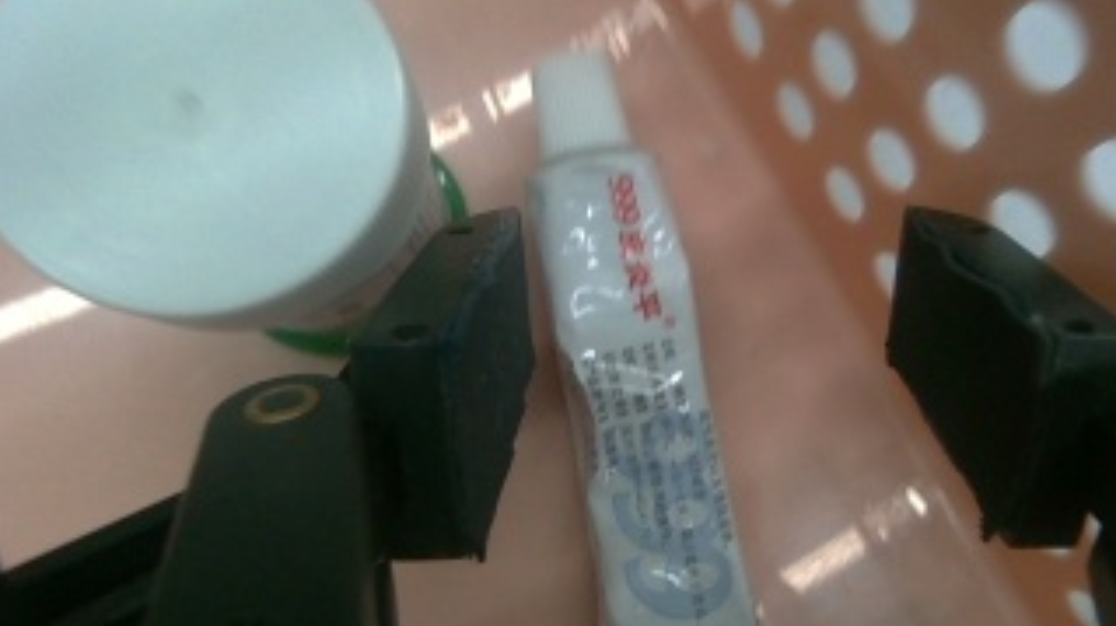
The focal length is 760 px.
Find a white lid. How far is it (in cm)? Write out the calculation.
Position in the image: (582, 117)
Endpoints: (538, 109), (618, 95)
Size in pixels = sqrt((618 - 538)**2 + (109 - 95)**2) = 81 px
Real size ~ 1.2 cm
Distance from the camera = focal length * real size / size in pixels = 760 * 1.2 / 81 = 11.3 cm
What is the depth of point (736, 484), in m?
0.130
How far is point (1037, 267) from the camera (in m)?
0.078
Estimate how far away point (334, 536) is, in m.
0.054
